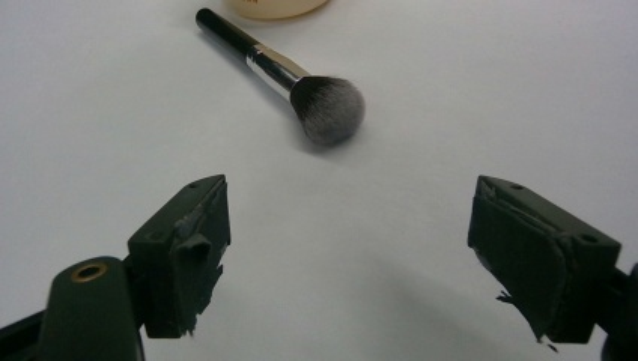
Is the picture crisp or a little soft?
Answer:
A little soft and grainy.
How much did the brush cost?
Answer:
The photo doesn't show what the brush cost.
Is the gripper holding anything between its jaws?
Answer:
No, the jaws are empty.
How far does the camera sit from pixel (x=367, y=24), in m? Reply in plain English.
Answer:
It's 0.239 m away.
